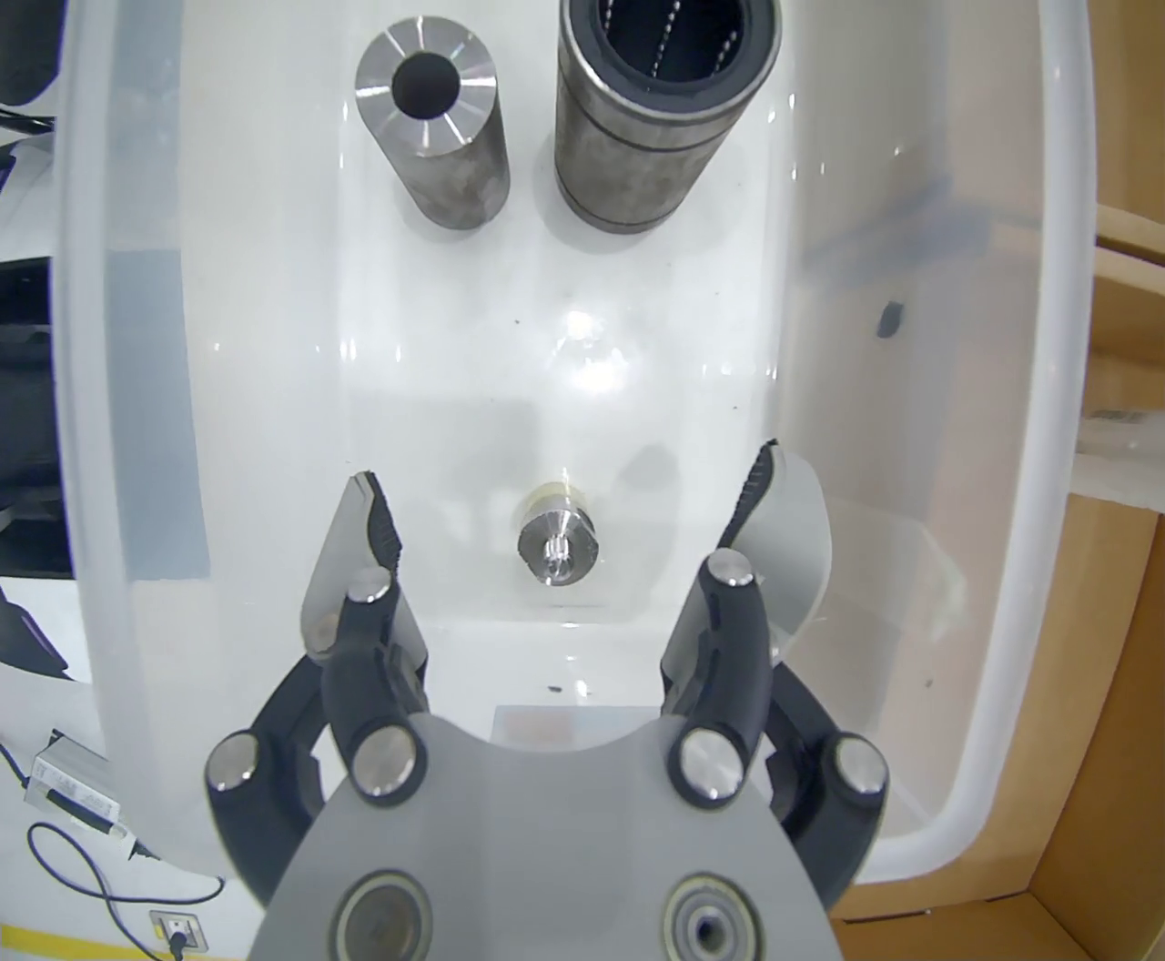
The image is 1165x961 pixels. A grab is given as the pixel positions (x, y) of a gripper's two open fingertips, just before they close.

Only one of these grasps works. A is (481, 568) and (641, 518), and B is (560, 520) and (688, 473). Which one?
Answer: A

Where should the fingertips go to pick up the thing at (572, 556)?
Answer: [[492, 532], [616, 514]]

